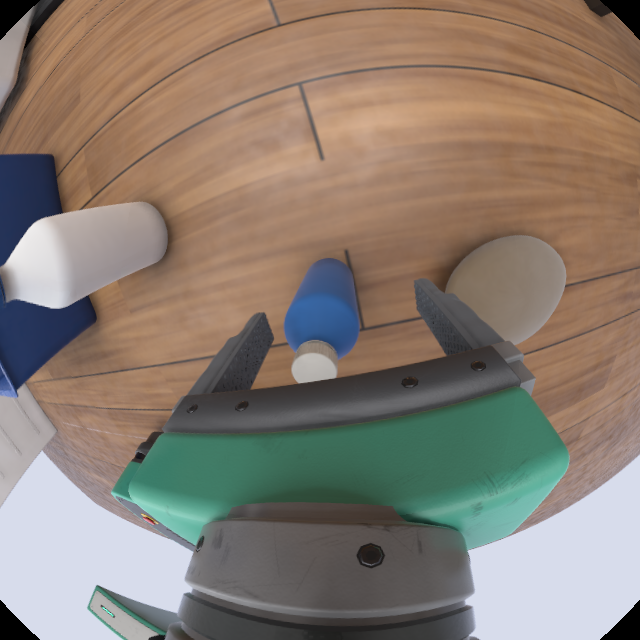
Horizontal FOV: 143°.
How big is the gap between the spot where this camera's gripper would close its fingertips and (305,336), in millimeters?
35

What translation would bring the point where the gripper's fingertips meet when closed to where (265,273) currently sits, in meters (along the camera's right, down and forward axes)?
(-0.097, -0.063, 0.190)

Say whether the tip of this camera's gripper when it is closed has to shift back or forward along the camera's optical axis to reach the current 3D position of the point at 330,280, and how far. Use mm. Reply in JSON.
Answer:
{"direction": "forward", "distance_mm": 68}

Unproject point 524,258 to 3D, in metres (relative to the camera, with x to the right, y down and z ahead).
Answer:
(0.292, -0.088, 0.277)

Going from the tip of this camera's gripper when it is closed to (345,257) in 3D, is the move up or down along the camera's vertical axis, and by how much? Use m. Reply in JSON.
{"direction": "up", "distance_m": 0.082}

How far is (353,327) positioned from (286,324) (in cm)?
5.8

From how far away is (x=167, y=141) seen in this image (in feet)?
0.944

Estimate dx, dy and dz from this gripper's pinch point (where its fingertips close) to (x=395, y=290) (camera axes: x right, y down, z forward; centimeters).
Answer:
(9.8, -3.7, 18.5)

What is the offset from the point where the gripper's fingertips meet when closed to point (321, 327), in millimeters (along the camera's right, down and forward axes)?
(-14, 13, 12)

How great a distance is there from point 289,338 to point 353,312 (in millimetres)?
60

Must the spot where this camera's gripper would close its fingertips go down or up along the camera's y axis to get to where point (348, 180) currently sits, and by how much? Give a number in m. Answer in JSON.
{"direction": "up", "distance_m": 0.181}

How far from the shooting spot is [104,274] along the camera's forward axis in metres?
0.235

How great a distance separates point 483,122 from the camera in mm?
242

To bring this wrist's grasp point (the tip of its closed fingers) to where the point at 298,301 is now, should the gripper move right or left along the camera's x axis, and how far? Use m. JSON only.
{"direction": "left", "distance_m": 0.034}

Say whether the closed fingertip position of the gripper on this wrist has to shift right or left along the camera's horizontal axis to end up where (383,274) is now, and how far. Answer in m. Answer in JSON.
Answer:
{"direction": "right", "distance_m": 0.077}

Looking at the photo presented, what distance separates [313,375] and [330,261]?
19.6 cm

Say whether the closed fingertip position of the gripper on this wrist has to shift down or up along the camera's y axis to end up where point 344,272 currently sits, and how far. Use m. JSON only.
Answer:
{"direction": "up", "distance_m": 0.051}

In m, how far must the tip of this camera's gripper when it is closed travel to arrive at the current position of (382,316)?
0.220

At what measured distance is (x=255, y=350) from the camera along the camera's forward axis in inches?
6.33

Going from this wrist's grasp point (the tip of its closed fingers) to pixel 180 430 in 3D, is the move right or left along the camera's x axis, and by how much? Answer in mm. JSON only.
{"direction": "left", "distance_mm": 60}
